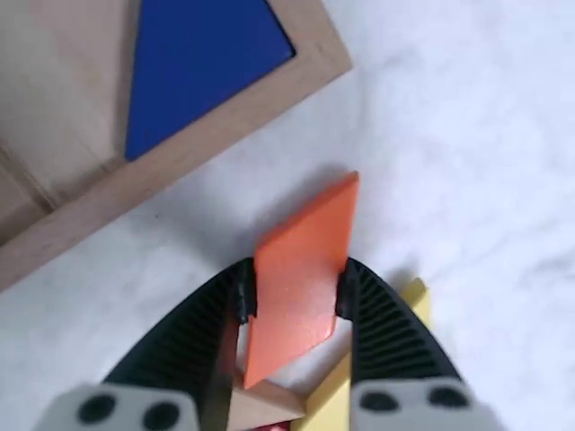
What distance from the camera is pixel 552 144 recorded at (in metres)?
0.106

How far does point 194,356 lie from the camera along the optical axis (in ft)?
0.284

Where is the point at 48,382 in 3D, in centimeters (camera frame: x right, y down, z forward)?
(-8.0, 5.3, 13.0)

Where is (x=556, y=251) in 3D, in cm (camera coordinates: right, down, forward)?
(7.5, 1.0, 11.8)

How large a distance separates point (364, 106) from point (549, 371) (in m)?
0.109

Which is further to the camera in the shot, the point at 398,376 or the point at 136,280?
the point at 136,280

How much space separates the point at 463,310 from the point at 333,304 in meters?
0.041

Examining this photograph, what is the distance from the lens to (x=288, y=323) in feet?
0.385

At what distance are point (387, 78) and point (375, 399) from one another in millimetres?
71

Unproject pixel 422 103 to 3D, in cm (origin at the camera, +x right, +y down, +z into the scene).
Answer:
(3.1, -2.8, 10.1)

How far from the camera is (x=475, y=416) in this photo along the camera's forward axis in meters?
0.069

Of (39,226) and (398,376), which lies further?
(39,226)

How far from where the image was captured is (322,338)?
0.121m

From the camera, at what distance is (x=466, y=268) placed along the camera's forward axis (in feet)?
0.390

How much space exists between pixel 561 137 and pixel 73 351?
15.3cm

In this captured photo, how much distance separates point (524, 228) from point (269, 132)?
0.076 m

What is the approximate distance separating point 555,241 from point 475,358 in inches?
1.77

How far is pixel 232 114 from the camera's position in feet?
0.305

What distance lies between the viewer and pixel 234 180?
0.351 ft

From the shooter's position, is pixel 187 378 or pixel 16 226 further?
pixel 16 226

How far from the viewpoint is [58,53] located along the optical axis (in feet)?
0.302
